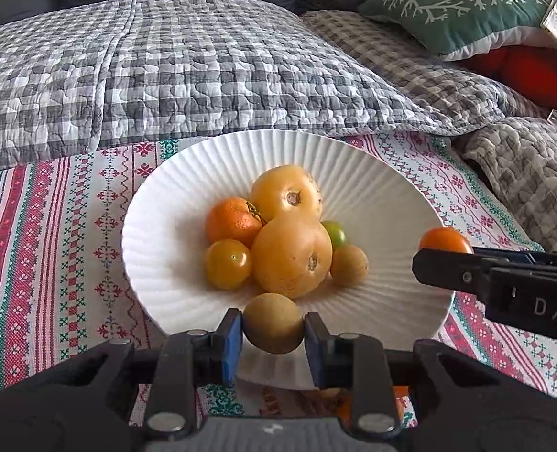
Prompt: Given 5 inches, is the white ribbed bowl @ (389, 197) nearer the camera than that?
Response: no

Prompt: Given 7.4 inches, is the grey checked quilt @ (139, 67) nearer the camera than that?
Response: no

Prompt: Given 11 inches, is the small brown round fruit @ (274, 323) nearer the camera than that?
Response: yes

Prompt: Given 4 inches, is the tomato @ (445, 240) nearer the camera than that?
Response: no

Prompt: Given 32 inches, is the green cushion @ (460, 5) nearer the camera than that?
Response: yes

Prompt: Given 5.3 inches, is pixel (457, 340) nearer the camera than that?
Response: no

